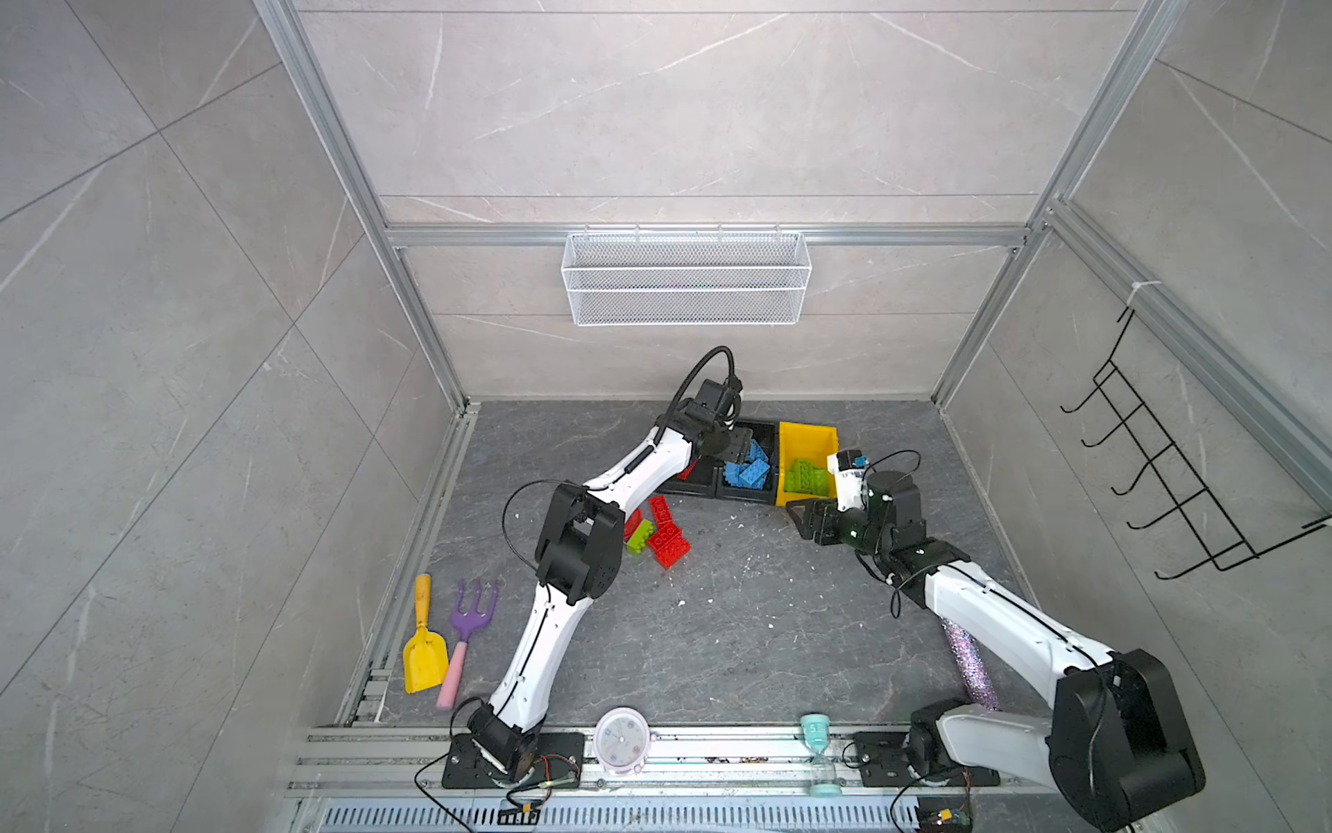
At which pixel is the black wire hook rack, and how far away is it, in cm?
(1170, 462), 70.6 cm
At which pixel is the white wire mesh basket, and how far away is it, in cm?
(603, 275), 91.9 cm
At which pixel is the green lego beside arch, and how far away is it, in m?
(643, 532), 0.971 m
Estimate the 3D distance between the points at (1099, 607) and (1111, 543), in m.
0.112
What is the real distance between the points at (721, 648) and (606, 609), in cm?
21.4
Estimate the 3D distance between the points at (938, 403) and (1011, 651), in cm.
87.8
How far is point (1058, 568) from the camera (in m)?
0.917
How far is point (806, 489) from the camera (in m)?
1.027
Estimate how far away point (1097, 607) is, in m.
0.827
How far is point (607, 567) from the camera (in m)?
0.612
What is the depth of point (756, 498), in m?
1.016
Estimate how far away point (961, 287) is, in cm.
104.4
